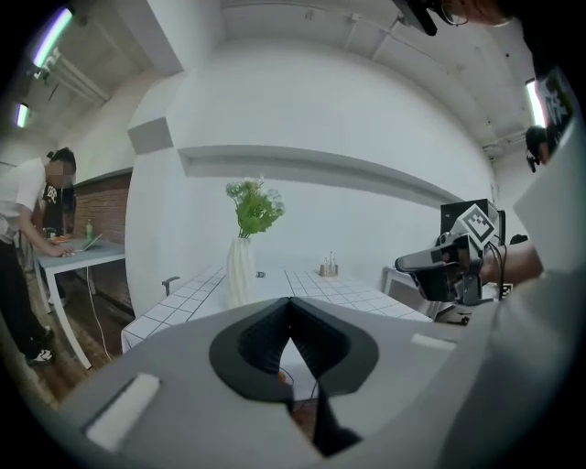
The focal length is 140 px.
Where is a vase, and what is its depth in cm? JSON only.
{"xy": [239, 271], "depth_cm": 30.1}
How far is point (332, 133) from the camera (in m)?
0.760
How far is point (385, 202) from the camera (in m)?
0.968
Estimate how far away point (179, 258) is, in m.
0.819
